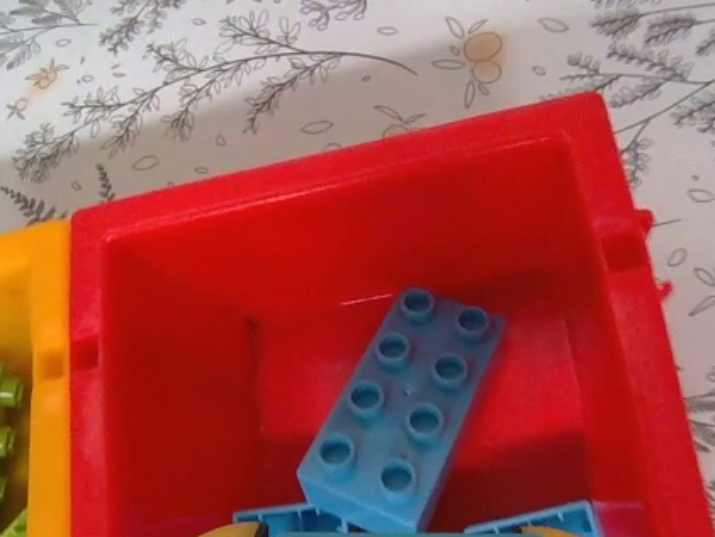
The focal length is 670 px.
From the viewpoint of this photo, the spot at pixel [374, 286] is 19.2 centimetres away.
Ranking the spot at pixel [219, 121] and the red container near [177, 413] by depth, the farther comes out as the spot at pixel [219, 121].
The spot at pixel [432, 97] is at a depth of 22.9 centimetres.
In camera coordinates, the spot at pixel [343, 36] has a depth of 24.6 centimetres.
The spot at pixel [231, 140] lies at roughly 24.6 centimetres from the camera.
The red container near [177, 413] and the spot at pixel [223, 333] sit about 3.5 centimetres from each other.
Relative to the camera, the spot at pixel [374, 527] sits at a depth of 15.6 centimetres.
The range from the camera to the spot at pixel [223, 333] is 19.2 centimetres.
